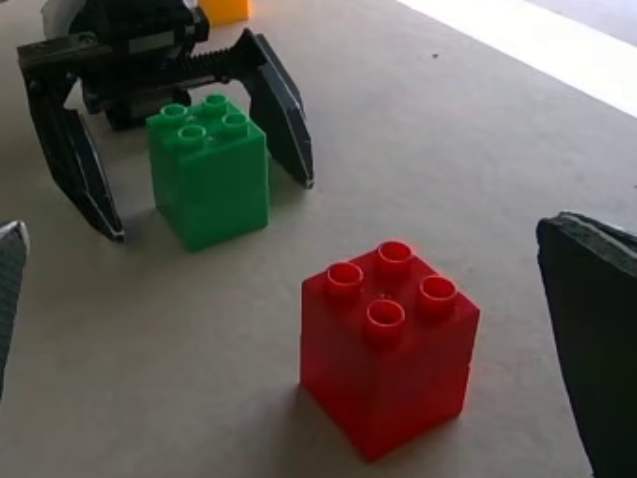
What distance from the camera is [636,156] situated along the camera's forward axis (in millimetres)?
289

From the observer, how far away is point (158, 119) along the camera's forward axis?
23.7 cm

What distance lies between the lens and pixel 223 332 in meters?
0.217

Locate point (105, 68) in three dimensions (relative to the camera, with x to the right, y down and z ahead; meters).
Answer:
(-0.083, -0.066, 0.276)

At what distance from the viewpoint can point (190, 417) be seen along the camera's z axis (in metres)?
0.193

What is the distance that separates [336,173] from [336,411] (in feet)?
0.367

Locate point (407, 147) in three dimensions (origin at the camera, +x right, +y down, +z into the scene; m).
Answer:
(0.034, -0.036, 0.294)

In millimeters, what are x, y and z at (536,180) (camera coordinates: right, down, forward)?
(78, -21, 276)

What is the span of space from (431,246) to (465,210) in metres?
0.023

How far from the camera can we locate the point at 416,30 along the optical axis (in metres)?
0.382

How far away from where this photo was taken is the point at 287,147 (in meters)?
0.276

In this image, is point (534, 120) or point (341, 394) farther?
point (534, 120)

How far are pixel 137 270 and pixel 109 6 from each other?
104 mm

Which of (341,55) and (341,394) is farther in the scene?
(341,55)

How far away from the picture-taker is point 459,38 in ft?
1.231

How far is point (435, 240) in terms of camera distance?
9.84 inches

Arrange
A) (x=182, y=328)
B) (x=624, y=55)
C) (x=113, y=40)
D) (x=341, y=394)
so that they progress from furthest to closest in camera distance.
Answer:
(x=624, y=55) → (x=113, y=40) → (x=182, y=328) → (x=341, y=394)

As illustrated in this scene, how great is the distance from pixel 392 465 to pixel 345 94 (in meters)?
0.185

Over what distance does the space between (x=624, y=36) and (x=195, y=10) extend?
22.0cm

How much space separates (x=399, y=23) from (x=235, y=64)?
13.7cm

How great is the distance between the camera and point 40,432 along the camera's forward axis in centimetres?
18.7

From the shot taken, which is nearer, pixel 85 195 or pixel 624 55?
pixel 85 195

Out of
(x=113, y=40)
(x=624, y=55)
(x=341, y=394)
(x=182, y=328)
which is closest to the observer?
(x=341, y=394)
